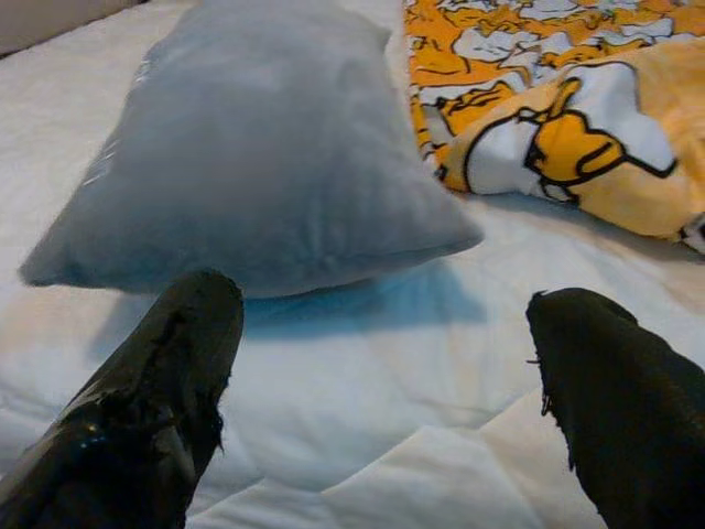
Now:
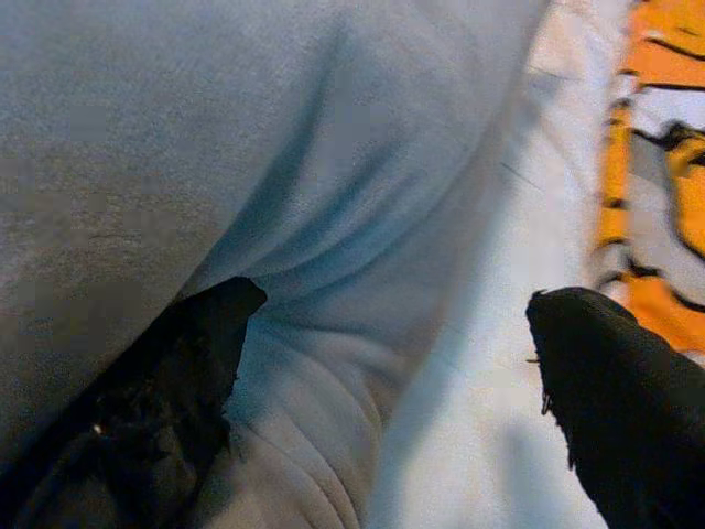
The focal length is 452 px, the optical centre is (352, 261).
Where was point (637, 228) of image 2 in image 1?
[434, 135]
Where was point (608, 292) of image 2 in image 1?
[427, 158]
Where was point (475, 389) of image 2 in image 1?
hidden
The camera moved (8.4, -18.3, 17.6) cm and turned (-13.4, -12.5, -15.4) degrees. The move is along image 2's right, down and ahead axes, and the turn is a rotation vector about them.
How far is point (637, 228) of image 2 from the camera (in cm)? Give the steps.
In image 1: (434, 135)
Lens distortion: small
With the camera's turn undone = (434, 135) rotated by (13.4, 12.5, 15.4) degrees = (608, 43)
Disparity in y = 43 − 228 = -185 px
Pixels from centre = 43 − 261 = -218 px
Depth = (focal length × move down − pixels from centre × move ahead) ÷ disparity = (452 × (-18.3) − (-218) × 17.6) ÷ (-185) = (-8271.6 − (-3836.8)) ÷ (-185) = -4434.8 ÷ (-185) = 24.0 cm
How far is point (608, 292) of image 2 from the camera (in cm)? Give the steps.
In image 1: (427, 158)
Lens distortion: small
With the camera's turn undone = (427, 158) rotated by (13.4, 12.5, 15.4) degrees = (590, 70)
Disparity in y = 70 − 292 = -222 px
Pixels from centre = 70 − 261 = -191 px
Depth = (focal length × move down − pixels from centre × move ahead) ÷ disparity = (452 × (-18.3) − (-191) × 17.6) ÷ (-222) = (-8271.6 − (-3361.6)) ÷ (-222) = -4910 ÷ (-222) = 22.1 cm
